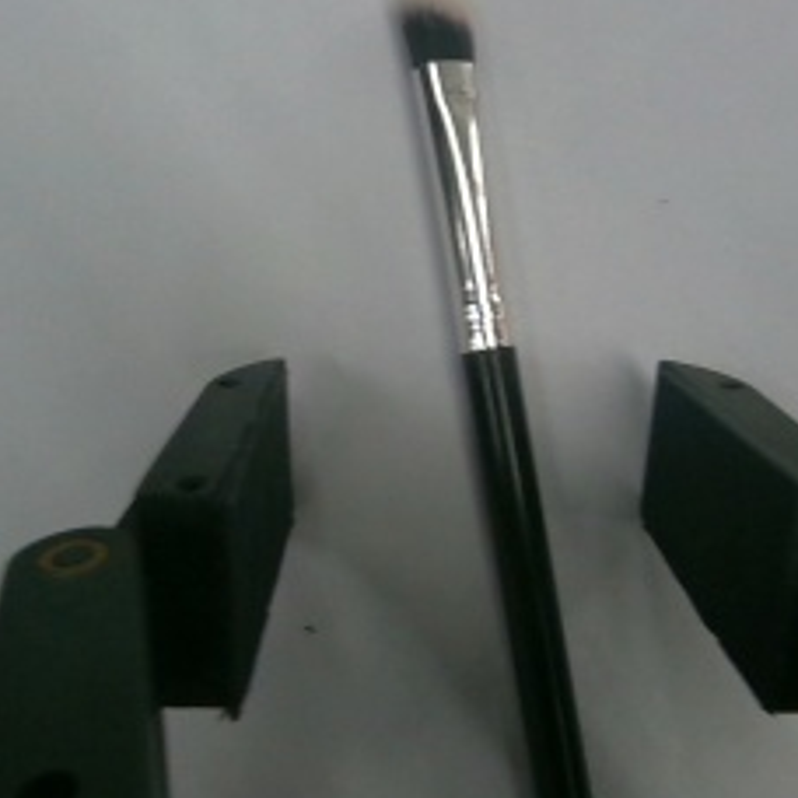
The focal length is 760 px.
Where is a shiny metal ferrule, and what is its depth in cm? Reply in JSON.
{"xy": [446, 78], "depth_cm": 11.0}
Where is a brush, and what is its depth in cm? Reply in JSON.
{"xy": [432, 5], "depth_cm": 11.1}
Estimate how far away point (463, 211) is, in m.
0.110
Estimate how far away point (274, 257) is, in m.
0.110
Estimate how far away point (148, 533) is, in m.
0.065
